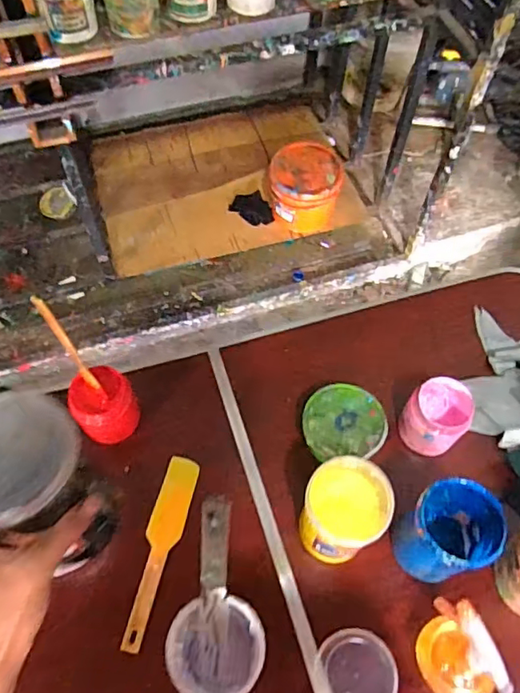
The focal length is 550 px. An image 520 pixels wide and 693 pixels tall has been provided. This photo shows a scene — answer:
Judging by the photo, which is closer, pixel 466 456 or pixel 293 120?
pixel 466 456

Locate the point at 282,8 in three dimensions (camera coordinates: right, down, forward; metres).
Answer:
(0.050, -0.742, 1.208)

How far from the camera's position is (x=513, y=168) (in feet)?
5.807

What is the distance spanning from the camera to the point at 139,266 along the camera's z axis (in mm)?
1684

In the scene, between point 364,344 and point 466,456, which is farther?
point 364,344

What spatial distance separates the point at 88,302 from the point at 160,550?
3.388ft

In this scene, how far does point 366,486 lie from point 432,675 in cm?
22.4

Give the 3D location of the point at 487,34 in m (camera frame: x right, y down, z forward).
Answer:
(0.457, -0.625, 1.104)

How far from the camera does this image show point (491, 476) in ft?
2.621

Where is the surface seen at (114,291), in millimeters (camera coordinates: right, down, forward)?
(-432, -163, 1637)

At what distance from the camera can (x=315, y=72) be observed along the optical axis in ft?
6.572

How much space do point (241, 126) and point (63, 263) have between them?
2.726ft

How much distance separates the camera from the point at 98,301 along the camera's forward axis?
1615 mm

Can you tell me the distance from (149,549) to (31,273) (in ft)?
3.967

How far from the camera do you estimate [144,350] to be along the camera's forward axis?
63.30 inches

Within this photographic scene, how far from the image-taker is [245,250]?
1.722 m

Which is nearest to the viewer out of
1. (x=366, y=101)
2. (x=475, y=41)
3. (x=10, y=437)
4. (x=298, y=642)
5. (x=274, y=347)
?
(x=10, y=437)

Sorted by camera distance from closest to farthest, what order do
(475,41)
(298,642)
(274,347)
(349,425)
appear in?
(298,642) < (349,425) < (274,347) < (475,41)

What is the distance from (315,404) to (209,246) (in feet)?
3.446

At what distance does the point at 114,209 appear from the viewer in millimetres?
1756

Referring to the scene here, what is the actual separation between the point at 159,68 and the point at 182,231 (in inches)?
25.59

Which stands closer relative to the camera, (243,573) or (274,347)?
(243,573)

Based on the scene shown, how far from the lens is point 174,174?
1826 mm
